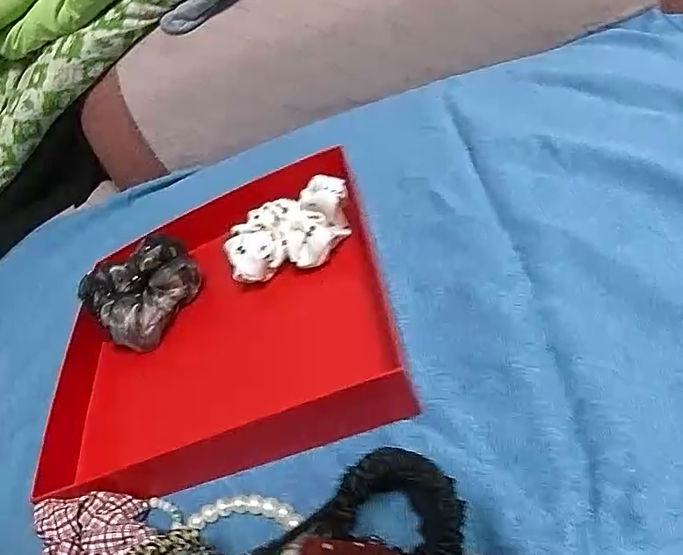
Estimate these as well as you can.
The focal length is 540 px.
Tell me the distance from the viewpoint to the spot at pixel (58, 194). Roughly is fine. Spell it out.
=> seventy-one centimetres
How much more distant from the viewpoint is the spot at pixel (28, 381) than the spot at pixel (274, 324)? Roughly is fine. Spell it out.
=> nine centimetres
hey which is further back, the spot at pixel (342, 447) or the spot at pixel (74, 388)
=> the spot at pixel (74, 388)
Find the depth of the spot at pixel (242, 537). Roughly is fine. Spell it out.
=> twenty-three centimetres
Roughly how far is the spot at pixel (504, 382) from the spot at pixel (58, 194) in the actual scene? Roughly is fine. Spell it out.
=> seventy centimetres
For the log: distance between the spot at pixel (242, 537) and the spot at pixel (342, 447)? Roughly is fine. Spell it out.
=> seven centimetres
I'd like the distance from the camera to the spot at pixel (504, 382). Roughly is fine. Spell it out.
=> twenty-five centimetres
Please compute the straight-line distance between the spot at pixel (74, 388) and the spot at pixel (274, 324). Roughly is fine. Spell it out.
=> sixteen centimetres
